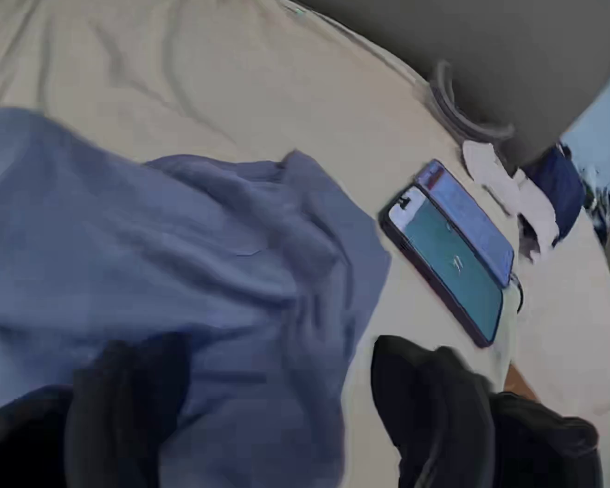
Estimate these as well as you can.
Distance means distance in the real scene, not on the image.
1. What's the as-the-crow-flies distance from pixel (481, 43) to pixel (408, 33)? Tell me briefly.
As the crow flies, pixel (481, 43) to pixel (408, 33) is 15.0 centimetres.
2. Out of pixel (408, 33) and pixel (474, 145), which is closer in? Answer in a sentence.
The nearer to the camera, of pixel (408, 33) and pixel (474, 145), is pixel (474, 145).
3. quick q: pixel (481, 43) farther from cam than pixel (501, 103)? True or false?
false
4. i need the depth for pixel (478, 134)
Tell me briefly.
The camera is separated from pixel (478, 134) by 34.8 centimetres.
